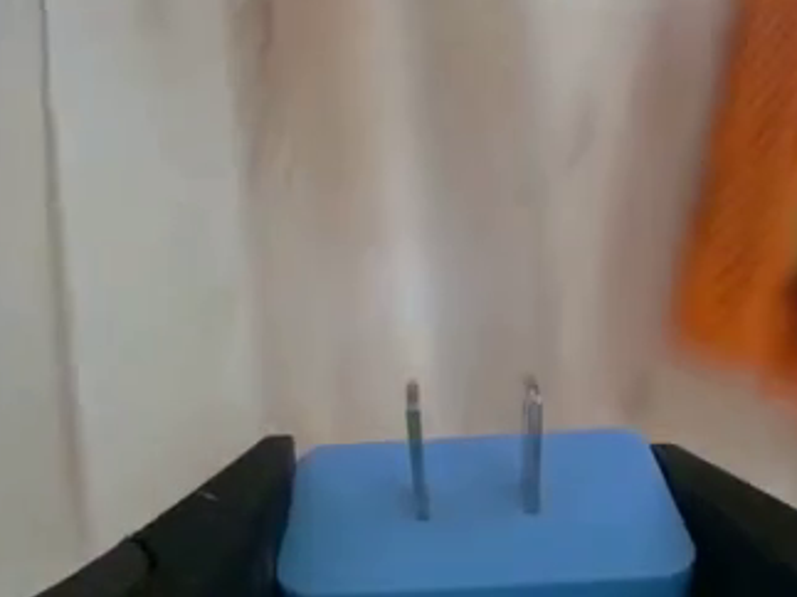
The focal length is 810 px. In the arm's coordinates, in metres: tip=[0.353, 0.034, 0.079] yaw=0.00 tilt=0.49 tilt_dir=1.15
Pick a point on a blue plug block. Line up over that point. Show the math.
Blue plug block: at (487, 558)
Where the gripper would land: (473, 478)
Offset right in the picture ~ -0.006 m
Offset up in the picture ~ -0.006 m
Picture right, in the arm's axes = (cos(yaw), sin(yaw)) = (cos(0.00), sin(0.00)) = (1.000, 0.000)
Picture up, in the arm's axes = (-sin(yaw), cos(yaw)) = (0.000, 1.000)
Move = offset right * picture right + offset up * picture up = -0.006 * (1.000, 0.000) + (-0.006) * (0.000, 1.000) = (-0.006, -0.006) m
Target = tip + move = (0.353, 0.034) + (-0.006, -0.006) = (0.347, 0.028) m
Length of the move = sqrt((-0.006)**2 + (-0.006)**2) = 0.008 m
Lined up before the move (within 0.02 m)? 0.008 < 0.02, so yes
